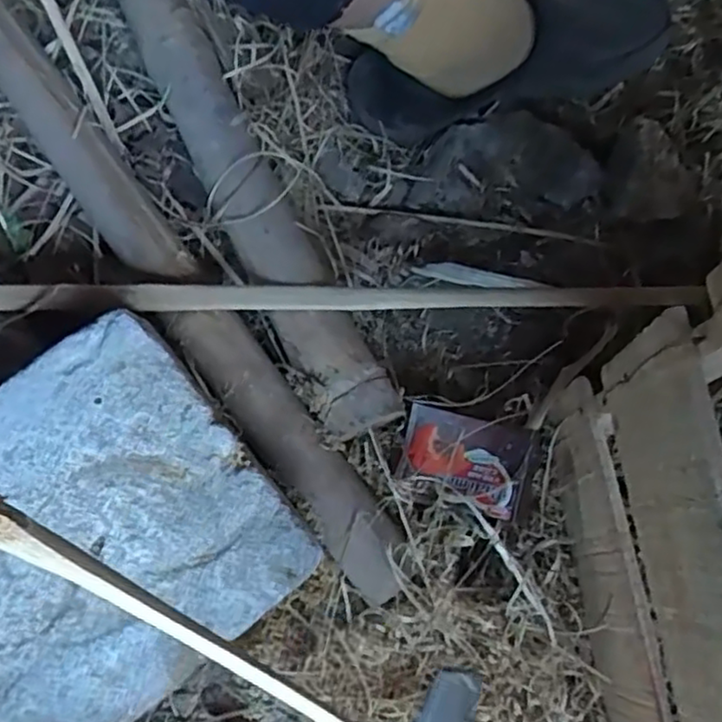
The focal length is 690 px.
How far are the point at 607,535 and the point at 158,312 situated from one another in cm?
32.1

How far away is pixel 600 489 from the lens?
42.1 centimetres

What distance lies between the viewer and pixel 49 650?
365 mm

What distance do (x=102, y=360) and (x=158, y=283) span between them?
3.53 inches

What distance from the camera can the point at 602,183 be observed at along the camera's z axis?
0.56m

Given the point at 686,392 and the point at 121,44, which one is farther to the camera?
the point at 121,44

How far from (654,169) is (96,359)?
43.2cm

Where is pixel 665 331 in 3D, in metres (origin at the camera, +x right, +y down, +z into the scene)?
(0.136, -0.013, 0.312)

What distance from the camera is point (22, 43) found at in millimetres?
530

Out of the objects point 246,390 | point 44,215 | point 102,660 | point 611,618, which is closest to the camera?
point 102,660

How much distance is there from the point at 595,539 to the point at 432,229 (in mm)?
274

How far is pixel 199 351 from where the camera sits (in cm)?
47.6

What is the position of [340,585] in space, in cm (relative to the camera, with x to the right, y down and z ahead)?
(-1.3, 14.8, 45.3)

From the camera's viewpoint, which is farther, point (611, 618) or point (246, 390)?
point (246, 390)

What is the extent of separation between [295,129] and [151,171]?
0.389 ft

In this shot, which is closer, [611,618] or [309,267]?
[611,618]

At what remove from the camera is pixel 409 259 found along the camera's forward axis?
56.9cm

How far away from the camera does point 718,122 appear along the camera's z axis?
0.56 m

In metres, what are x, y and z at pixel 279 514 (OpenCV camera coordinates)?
(-0.046, 0.087, 0.389)

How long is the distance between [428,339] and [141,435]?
0.25 meters

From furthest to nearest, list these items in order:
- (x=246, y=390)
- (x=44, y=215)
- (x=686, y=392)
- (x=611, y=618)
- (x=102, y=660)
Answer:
(x=44, y=215) > (x=246, y=390) > (x=611, y=618) > (x=102, y=660) > (x=686, y=392)

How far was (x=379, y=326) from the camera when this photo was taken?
1.775 ft

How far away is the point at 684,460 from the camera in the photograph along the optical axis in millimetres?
308
